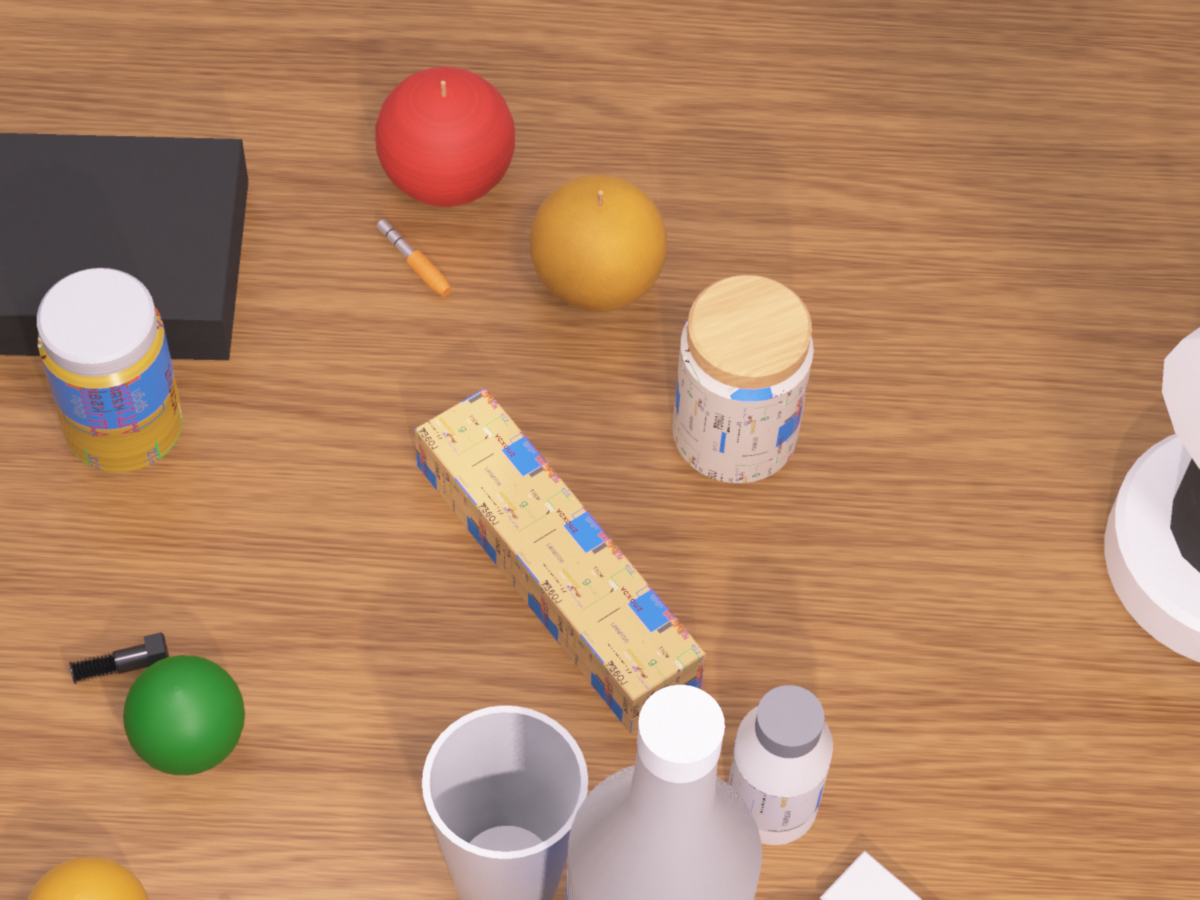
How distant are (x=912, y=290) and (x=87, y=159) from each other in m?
0.451

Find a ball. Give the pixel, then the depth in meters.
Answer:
[184,715], 1.126 meters

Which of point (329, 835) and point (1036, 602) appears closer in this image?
point (329, 835)

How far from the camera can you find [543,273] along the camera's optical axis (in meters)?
1.284

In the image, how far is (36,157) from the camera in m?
1.312

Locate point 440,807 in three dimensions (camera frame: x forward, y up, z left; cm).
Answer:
(108.7, -15.9, 7.1)

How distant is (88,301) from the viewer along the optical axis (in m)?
1.184

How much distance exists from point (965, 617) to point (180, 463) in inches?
16.06

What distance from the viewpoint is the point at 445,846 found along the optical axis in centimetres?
106.4

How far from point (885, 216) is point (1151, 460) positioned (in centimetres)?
21.7

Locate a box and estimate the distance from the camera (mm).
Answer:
[557,556], 1193 mm

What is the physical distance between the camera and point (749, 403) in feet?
3.907

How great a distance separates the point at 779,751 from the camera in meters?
1.087

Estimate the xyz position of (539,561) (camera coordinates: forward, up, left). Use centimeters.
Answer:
(119.2, -5.4, 2.9)

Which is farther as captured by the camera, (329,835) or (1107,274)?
(1107,274)

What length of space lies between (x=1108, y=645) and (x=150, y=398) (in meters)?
0.491

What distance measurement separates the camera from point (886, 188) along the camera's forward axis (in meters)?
1.366

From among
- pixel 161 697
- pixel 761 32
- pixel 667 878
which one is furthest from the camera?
pixel 761 32

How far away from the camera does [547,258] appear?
4.184 ft
